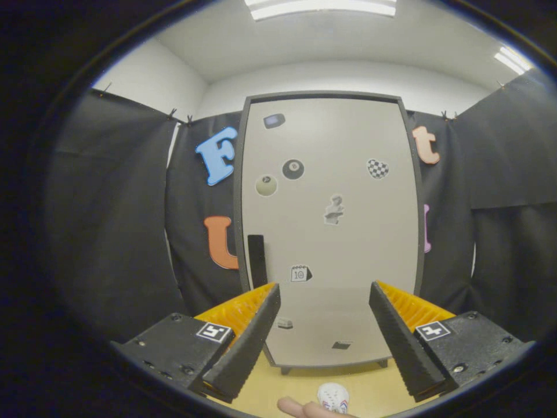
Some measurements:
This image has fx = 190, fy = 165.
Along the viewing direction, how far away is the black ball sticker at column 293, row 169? Approximately 39.5 centimeters.
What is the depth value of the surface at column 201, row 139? The surface at column 201, row 139 sits about 112.6 centimeters away.
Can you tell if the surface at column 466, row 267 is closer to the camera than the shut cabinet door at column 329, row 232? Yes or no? no
